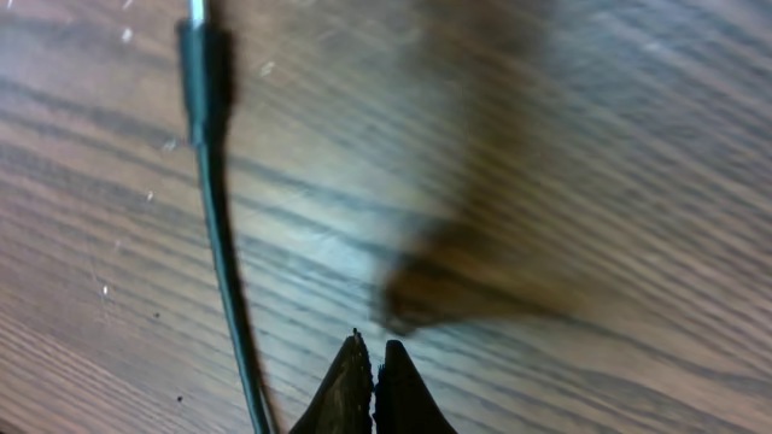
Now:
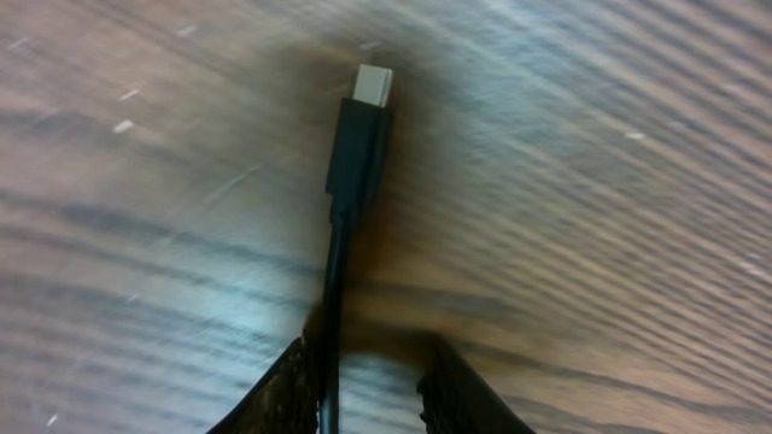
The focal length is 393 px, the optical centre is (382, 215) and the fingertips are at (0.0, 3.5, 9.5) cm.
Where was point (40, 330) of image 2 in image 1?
[87, 216]
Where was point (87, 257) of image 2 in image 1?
[113, 157]
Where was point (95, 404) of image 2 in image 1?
[133, 281]
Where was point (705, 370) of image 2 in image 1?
[712, 331]
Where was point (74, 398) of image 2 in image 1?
[118, 275]
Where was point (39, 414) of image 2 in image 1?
[97, 283]
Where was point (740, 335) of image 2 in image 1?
[764, 299]
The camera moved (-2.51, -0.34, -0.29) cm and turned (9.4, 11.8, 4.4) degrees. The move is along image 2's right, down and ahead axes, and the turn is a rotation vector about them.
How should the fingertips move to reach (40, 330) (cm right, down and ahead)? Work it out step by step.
In image 1: (87, 216)
Lens distortion: small
Without the rotation = (87, 216) rotated by (-9.4, -11.8, -4.4) degrees = (-70, 320)
Parallax in x = -70 - 40 = -110 px
Pixels from centre = -70 - 382 = -452 px
Depth = (focal length × move right - pixels from centre × move ahead) / parallax = (393 × (-2.51) - (-452) × (-0.29)) / (-110) = (-986.43 - 131.08) / (-110) = -1117.51 / (-110) = 10.2 cm
Right of the camera = (x - centre x) × depth / focal length = (40 - 382) × 10.2 / 393 = -8.9 cm
Down from the camera = (y - centre y) × depth / focal length = (330 - 215) × 10.2 / 393 = 3.0 cm
From the fingertips = (right, down, depth) - fingertips = (-8.9, 3.0, 10.2) - (0.0, 3.5, 9.5) = (-8.9, -0.5, 0.7) cm
Between the fingers? no
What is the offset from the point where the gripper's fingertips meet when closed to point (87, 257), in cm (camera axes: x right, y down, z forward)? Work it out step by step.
In image 1: (113, 157)
Lens distortion: small
Without the rotation = (113, 157) rotated by (-9.4, -11.8, -4.4) degrees = (-27, 245)
Parallax in x = -27 - 87 = -114 px
Pixels from centre = -27 - 382 = -409 px
Depth = (focal length × move right - pixels from centre × move ahead) / parallax = (393 × (-2.51) - (-409) × (-0.29)) / (-114) = (-986.43 - 118.61) / (-114) = -1105.04 / (-114) = 9.7 cm
Right of the camera ≈ -7.4 cm
Down from the camera ≈ 1.0 cm
From the fingertips = (right, down, depth) - fingertips = (-7.4, 1.0, 9.7) - (0.0, 3.5, 9.5) = (-7.4, -2.5, 0.2) cm
Between the fingers? no
